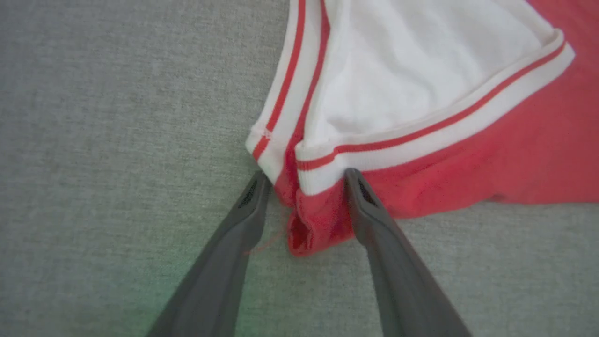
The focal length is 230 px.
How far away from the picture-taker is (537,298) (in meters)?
0.097

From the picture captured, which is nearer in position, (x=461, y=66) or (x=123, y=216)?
(x=123, y=216)

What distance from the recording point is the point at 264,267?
9.0 cm

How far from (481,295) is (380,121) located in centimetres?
8.7

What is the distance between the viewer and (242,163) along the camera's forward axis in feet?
0.314

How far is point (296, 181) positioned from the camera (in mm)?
93

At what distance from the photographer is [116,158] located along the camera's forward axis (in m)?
0.092

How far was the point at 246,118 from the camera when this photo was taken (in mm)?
99

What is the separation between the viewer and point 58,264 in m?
0.084

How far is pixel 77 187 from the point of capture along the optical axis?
0.089 metres

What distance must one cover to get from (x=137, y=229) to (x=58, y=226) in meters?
0.033

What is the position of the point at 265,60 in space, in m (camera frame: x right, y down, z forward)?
(-0.016, -0.046, 0.105)

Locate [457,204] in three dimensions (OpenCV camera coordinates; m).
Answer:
(0.069, 0.019, 0.098)

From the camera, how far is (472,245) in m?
0.098

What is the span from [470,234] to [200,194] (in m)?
0.118

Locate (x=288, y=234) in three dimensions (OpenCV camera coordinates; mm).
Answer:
(-4, 30, 92)

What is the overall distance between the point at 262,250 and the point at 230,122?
2.16 inches

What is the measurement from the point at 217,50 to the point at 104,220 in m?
0.086

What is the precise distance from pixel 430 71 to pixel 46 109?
0.571ft
